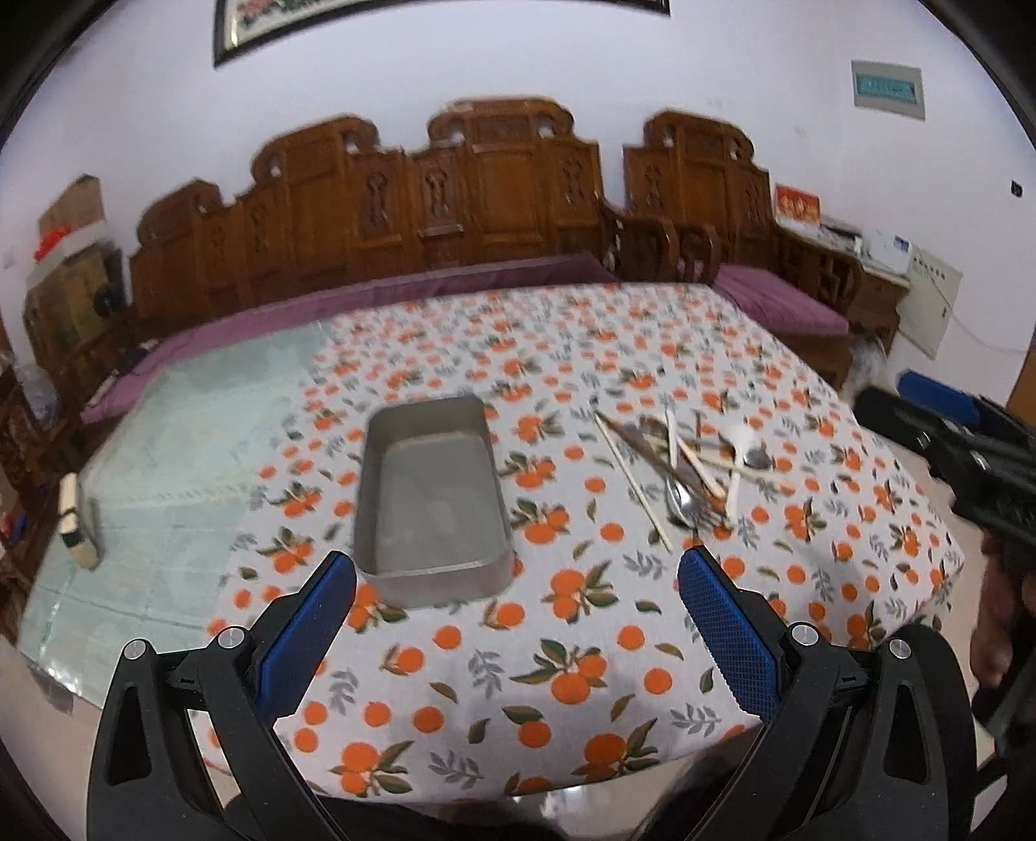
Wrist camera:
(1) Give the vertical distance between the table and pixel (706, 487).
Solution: 0.000 m.
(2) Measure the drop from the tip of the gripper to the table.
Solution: 0.178 m.
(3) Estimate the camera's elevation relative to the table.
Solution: 0.290 m.
